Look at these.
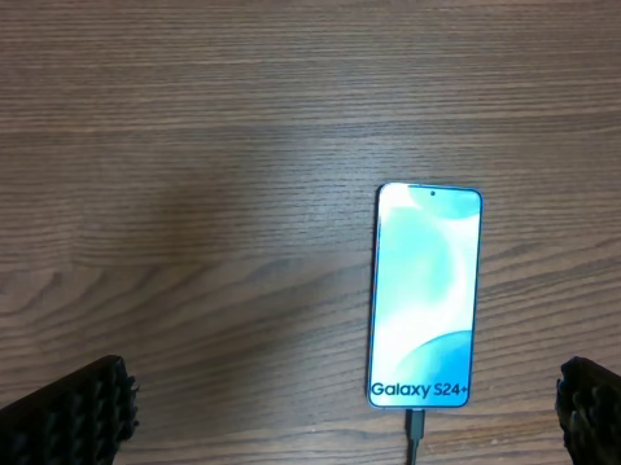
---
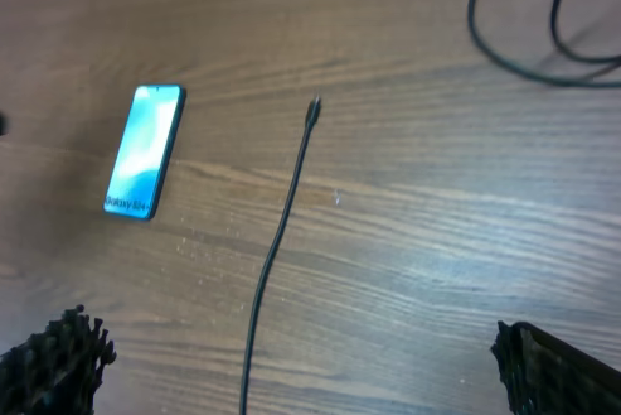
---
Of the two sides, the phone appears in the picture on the left.
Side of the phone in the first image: right.
